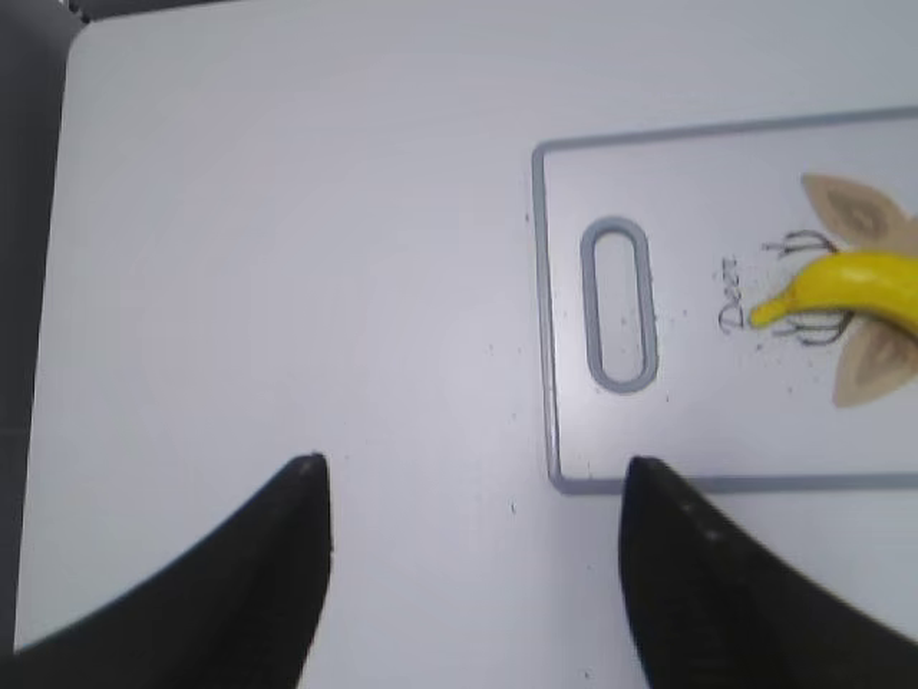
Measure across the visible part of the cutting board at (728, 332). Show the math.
Actual size ≈ 21.8 cm
Edges: (725, 125), (731, 488)
Size in the image = √((731 − 725)² + (488 − 125)²) = 363 px
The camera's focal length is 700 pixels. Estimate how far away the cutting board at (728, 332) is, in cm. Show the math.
Distance from the camera = focal length × actual size ÷ size in the image = 700 × 21.8 ÷ 363 = 42.0 cm
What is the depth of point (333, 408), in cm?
44.9
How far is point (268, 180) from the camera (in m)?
0.489
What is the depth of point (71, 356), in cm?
48.9
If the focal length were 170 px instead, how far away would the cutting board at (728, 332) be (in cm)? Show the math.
Distance from the camera = focal length × actual size ÷ size in the image = 170 × 21.8 ÷ 363 = 10.2 cm
